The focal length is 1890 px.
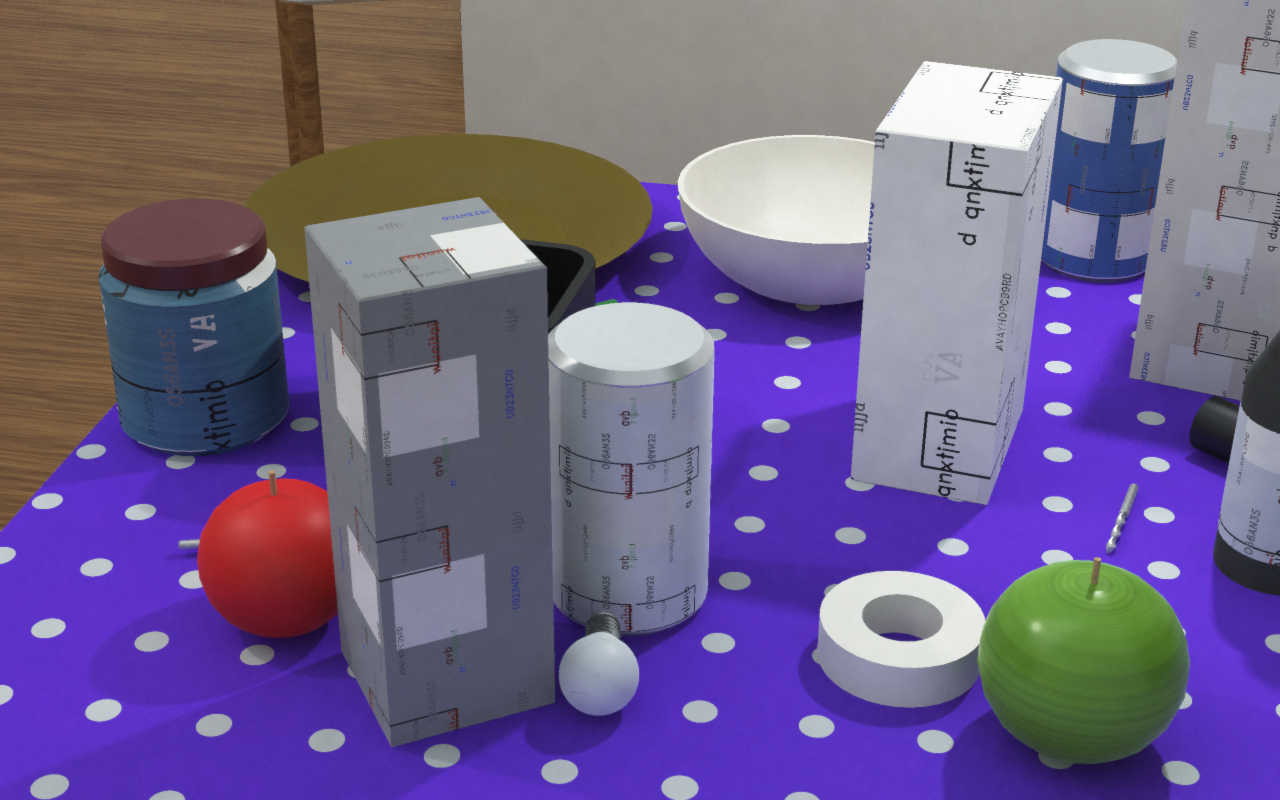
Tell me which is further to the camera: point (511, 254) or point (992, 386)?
point (992, 386)

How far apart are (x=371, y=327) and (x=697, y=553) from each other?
0.651 ft

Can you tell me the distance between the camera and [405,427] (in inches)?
25.32

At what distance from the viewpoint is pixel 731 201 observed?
1.088 metres

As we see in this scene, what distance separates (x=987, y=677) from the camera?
68.9 cm

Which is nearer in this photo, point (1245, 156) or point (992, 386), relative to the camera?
point (992, 386)

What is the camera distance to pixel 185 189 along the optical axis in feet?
9.012

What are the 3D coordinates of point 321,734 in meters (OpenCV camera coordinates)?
(-0.120, 0.126, 0.711)

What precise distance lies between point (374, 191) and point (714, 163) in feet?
0.703

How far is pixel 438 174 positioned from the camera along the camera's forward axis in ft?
3.820

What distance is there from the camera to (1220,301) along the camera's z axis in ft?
3.024

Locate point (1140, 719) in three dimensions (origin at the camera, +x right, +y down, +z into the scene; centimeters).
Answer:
(17.6, 11.2, 66.5)

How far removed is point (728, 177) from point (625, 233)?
0.071m

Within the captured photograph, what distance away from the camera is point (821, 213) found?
110.0 cm

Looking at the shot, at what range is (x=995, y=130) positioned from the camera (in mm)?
789

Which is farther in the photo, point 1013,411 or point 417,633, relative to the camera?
point 1013,411

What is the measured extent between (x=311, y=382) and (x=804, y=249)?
260 millimetres
